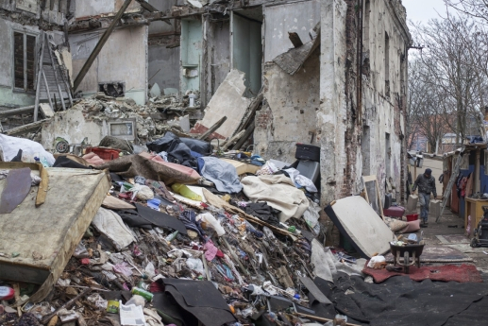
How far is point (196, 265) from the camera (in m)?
4.98
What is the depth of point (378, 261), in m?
8.48
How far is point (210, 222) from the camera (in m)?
6.00
